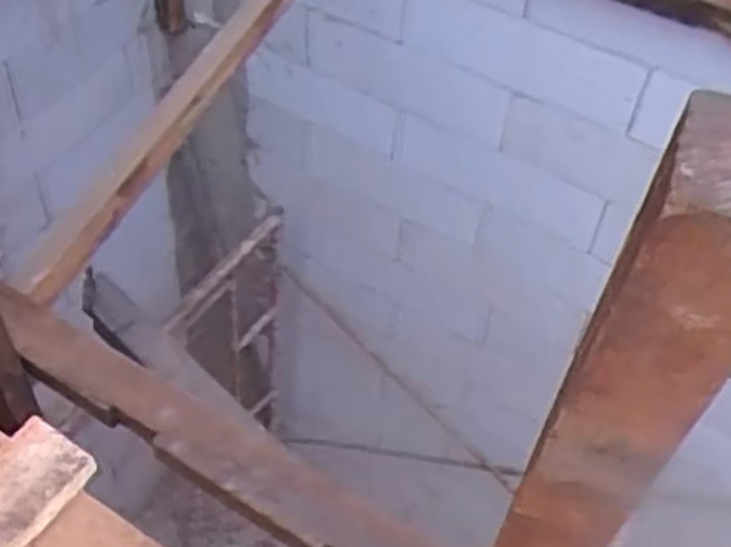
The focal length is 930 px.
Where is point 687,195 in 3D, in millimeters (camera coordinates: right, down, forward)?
(115, -28, 343)

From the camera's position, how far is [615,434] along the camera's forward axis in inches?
18.24

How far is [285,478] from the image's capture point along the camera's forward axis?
105.1 cm

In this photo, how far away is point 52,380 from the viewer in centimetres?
113.8

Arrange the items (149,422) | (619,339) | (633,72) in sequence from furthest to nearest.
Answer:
1. (633,72)
2. (149,422)
3. (619,339)

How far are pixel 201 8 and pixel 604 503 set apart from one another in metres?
2.526

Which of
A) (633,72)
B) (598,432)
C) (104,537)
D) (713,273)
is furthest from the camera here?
(633,72)

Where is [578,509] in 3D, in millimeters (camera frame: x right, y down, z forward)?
(116, 128, 525)

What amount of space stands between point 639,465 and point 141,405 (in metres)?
0.741

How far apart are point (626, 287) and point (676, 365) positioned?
49 millimetres

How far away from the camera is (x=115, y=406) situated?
1104 millimetres

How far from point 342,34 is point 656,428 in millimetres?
2195

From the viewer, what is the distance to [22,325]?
115.8cm

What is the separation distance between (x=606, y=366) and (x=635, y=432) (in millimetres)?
49

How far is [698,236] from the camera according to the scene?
1.144ft

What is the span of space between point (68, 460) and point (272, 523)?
1.236 ft

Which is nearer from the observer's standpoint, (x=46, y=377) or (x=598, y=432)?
(x=598, y=432)

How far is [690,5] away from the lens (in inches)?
71.08

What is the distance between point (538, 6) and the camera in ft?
6.732

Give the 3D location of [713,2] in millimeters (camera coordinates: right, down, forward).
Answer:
(657, -515, 1789)

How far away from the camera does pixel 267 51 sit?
2754mm

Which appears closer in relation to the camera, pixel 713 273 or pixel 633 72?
pixel 713 273
